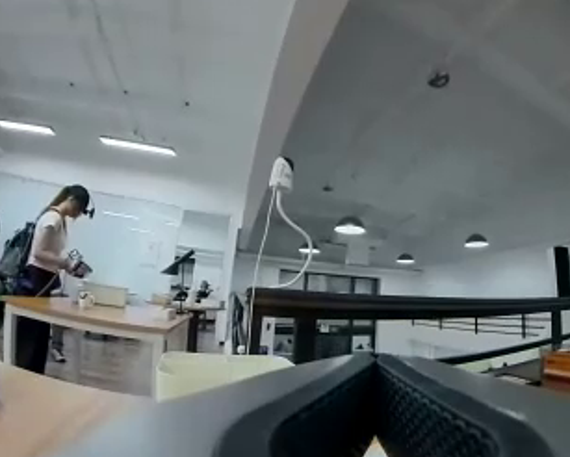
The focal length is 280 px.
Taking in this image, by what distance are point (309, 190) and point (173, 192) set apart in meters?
2.679

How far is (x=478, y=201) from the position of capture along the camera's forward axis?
16.614 ft

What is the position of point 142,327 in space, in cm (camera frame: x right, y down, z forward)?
(-75.1, 50.0, 142.0)

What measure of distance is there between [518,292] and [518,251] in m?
1.046

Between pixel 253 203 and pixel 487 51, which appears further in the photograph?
pixel 253 203

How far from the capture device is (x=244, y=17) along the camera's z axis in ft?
8.654

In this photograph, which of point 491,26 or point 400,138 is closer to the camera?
point 491,26

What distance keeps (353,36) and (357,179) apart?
9.947 feet

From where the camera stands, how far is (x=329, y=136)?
13.555 feet

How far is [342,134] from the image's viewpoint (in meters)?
4.012

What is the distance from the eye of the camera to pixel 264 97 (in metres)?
3.917

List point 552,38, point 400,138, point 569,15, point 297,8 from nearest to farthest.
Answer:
point 297,8 → point 569,15 → point 552,38 → point 400,138

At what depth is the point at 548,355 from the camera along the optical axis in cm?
61.6

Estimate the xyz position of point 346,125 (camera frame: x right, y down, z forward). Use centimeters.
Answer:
(82.6, -148.8, 380.2)

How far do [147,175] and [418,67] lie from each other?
485.5cm

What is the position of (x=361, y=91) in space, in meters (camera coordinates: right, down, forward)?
(0.861, -1.690, 3.127)

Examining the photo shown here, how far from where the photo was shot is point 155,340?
140.3cm

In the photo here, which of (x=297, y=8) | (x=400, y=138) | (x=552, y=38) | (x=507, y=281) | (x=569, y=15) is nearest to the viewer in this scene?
(x=297, y=8)

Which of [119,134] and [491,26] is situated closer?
[491,26]

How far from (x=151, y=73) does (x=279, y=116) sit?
302.4 centimetres

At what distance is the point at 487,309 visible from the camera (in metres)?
0.907

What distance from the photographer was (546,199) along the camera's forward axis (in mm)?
3958

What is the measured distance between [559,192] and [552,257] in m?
1.664
